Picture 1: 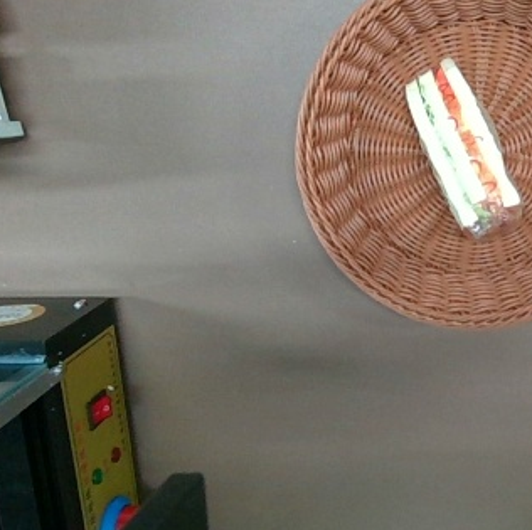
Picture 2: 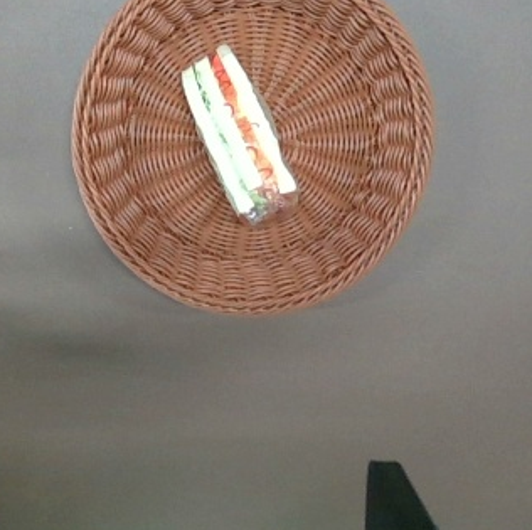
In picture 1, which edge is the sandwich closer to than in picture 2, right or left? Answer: Right.
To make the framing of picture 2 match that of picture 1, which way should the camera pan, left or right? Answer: Left.
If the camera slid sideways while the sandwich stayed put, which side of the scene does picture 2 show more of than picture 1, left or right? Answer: Right.
